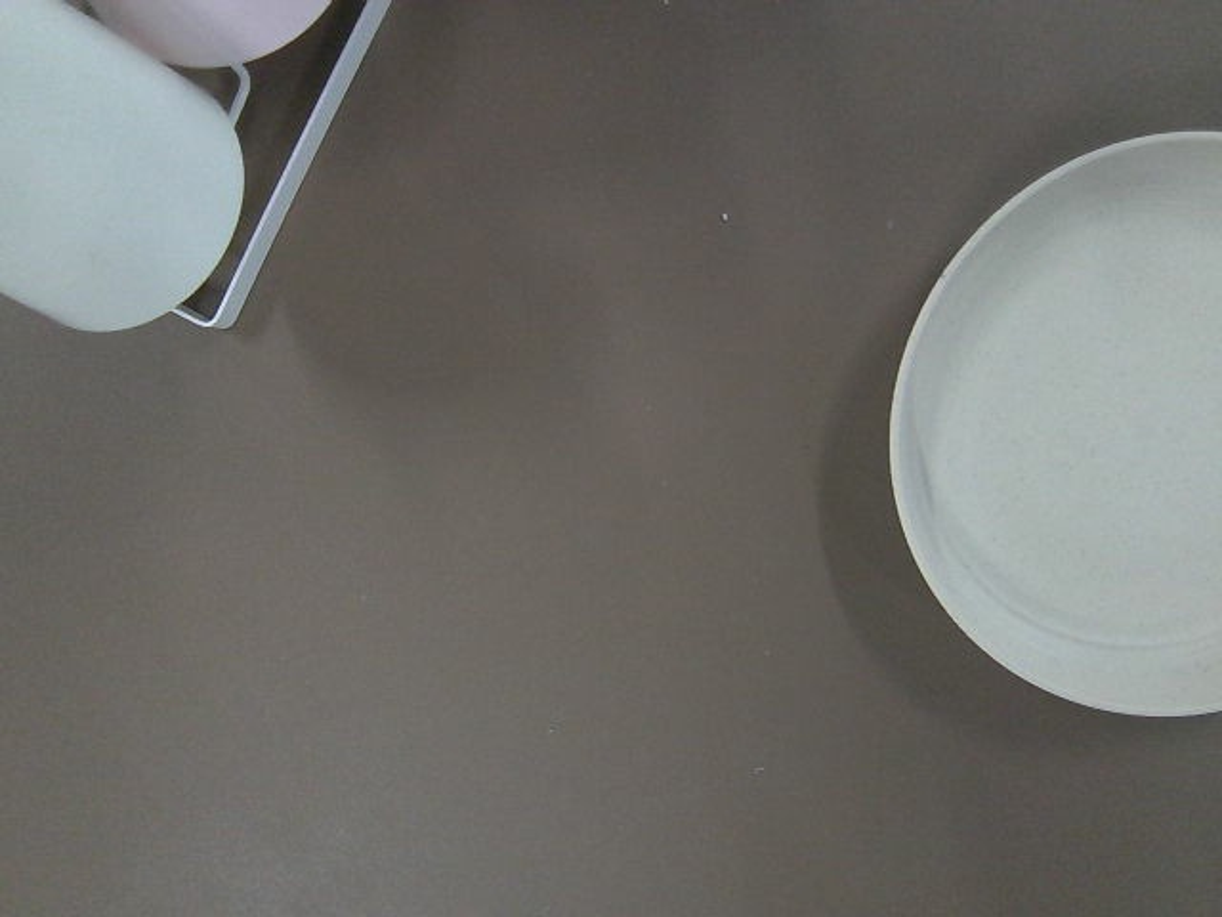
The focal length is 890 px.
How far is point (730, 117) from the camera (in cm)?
33.1
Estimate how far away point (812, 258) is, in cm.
33.5
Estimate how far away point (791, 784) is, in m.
0.35
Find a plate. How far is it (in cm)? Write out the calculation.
Location: (1091, 419)
Edges: (1054, 170), (1054, 694)
Size in the image = 694 − 170 = 524 px
True size ≈ 19.1 cm
Depth = focal length × true size / size in the image = 890 × 19.1 / 524 = 32.4 cm
